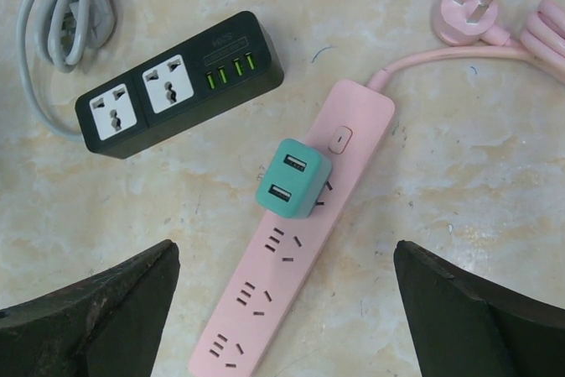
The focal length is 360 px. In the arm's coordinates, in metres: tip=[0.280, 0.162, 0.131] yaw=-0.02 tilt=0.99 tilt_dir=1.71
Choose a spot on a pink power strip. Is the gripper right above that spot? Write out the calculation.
Pink power strip: pixel (287, 243)
Where the gripper would land: (322, 242)
Offset right in the image ≈ -0.024 m
Offset up in the image ≈ 0.000 m
Image right, in the arm's axes = (cos(yaw), sin(yaw)) = (cos(-0.02), sin(-0.02)) = (1.000, -0.020)
Image up, in the arm's axes = (-sin(yaw), cos(yaw)) = (0.020, 1.000)
Move = offset right × image right + offset up × image up = -0.024 × (1.000, -0.020) + 0.000 × (0.020, 1.000) = (-0.024, 0.000) m
Goal = tip + move = (0.280, 0.162) + (-0.024, 0.000) = (0.256, 0.162) m
Length of the move = √((-0.024)² + 0.000²) = 0.024 m
Lined up (within 0.02 m)? 0.024 ≥ 0.02, so no
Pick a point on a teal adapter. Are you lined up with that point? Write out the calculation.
Teal adapter: pixel (297, 174)
Where the gripper would land: (322, 242)
Offset right in the image ≈ -0.006 m
Offset up in the image ≈ 0.037 m
Image right, in the arm's axes = (cos(yaw), sin(yaw)) = (cos(-0.02), sin(-0.02)) = (1.000, -0.020)
Image up, in the arm's axes = (-sin(yaw), cos(yaw)) = (0.020, 1.000)
Move = offset right × image right + offset up × image up = -0.006 × (1.000, -0.020) + 0.037 × (0.020, 1.000) = (-0.005, 0.037) m
Goal = tip + move = (0.280, 0.162) + (-0.005, 0.037) = (0.275, 0.199) m
Length of the move = √((-0.005)² + 0.037²) = 0.037 m
Lined up (within 0.02 m)? 0.037 ≥ 0.02, so no
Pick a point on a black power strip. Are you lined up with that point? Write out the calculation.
Black power strip: pixel (220, 69)
Where the gripper would land: (322, 242)
Offset right in the image ≈ -0.070 m
Offset up in the image ≈ 0.122 m
Image right, in the arm's axes = (cos(yaw), sin(yaw)) = (cos(-0.02), sin(-0.02)) = (1.000, -0.020)
Image up, in the arm's axes = (-sin(yaw), cos(yaw)) = (0.020, 1.000)
Move = offset right × image right + offset up × image up = -0.070 × (1.000, -0.020) + 0.122 × (0.020, 1.000) = (-0.068, 0.123) m
Goal = tip + move = (0.280, 0.162) + (-0.068, 0.123) = (0.212, 0.285) m
Length of the move = √((-0.068)² + 0.123²) = 0.141 m
Lined up (within 0.02 m)? 0.141 ≥ 0.02, so no
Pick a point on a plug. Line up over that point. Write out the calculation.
Plug: pixel (464, 16)
Where the gripper would land: (322, 242)
Offset right in the image ≈ 0.093 m
Offset up in the image ≈ 0.144 m
Image right, in the arm's axes = (cos(yaw), sin(yaw)) = (cos(-0.02), sin(-0.02)) = (1.000, -0.020)
Image up, in the arm's axes = (-sin(yaw), cos(yaw)) = (0.020, 1.000)
Move = offset right × image right + offset up × image up = 0.093 × (1.000, -0.020) + 0.144 × (0.020, 1.000) = (0.096, 0.142) m
Goal = tip + move = (0.280, 0.162) + (0.096, 0.142) = (0.376, 0.304) m
Length of the move = √(0.096² + 0.142²) = 0.171 m
Lined up already (within 0.02 m)? 0.171 ≥ 0.02, so no
